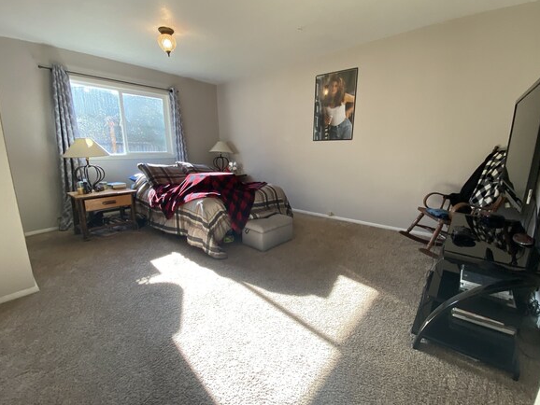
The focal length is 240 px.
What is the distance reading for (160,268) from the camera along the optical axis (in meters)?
2.24

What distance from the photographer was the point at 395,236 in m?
3.01

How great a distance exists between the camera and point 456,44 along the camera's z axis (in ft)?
8.32

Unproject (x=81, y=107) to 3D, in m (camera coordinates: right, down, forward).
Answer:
(-2.68, -1.35, 3.36)

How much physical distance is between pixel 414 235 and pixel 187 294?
2666mm

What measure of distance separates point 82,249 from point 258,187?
6.79 ft

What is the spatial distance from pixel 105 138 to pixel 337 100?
138 inches

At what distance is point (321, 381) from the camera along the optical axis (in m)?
1.16

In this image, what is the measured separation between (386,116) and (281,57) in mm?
1738

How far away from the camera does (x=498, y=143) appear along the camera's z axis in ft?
8.17

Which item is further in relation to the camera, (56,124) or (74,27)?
(56,124)

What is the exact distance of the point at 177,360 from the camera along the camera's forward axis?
1260 millimetres

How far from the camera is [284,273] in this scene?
213 centimetres

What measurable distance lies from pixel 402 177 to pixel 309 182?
4.43ft

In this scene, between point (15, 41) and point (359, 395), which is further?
point (15, 41)

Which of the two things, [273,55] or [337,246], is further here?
[273,55]

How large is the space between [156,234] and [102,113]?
2.10m

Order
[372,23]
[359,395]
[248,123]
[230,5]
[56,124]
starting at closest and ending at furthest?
[359,395] → [230,5] → [372,23] → [56,124] → [248,123]

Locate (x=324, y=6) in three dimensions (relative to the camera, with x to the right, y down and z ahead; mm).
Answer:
(513, -1847, 2248)

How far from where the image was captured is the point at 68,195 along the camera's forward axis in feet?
9.91

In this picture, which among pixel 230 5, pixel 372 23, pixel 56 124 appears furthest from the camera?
pixel 56 124

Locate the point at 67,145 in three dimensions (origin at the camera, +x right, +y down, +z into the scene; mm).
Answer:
(-2676, -763, 3128)

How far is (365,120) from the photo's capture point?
10.7ft
